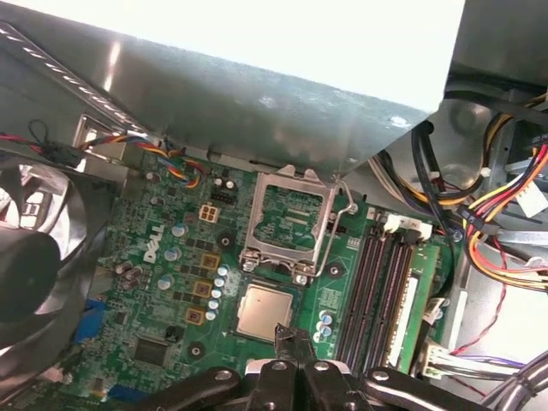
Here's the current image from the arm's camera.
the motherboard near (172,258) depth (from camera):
22.3 cm
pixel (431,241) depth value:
22.6 cm
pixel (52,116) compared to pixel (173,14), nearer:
pixel (173,14)
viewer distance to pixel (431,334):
22.1 cm
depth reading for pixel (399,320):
20.8 cm
